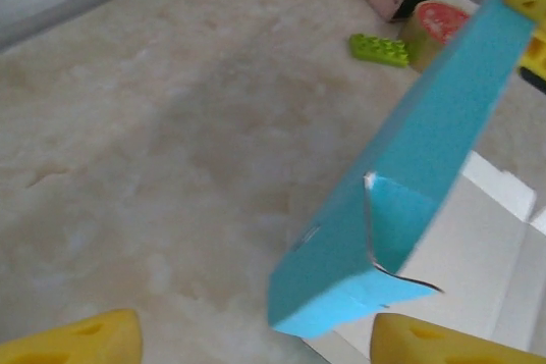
Please tell me the depth of the green brick as seen from the camera. Use centimeters. Use a full sentence.

The image puts the green brick at a depth of 43.6 cm.

Which way should I jog the tool to line it up with the green brick, left or right? Use a full sentence.

With the gripper as reference, the green brick sits to the right.

